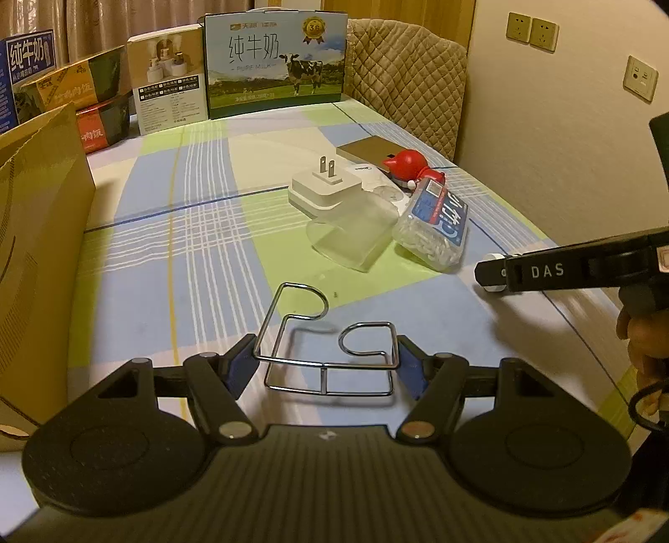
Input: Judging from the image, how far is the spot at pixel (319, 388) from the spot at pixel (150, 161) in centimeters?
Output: Around 38.8 cm
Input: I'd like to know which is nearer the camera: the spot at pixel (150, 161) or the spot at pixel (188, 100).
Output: The spot at pixel (150, 161)
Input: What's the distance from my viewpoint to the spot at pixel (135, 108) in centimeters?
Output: Around 41.3 cm
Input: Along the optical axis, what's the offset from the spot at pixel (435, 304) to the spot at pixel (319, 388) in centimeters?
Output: Around -5.2 cm
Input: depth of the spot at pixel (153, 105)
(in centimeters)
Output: Around 42.5 cm
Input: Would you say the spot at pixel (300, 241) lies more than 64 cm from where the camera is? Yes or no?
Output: No
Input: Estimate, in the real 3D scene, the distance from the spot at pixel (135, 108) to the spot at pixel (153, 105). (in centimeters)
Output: Around 3.3 cm
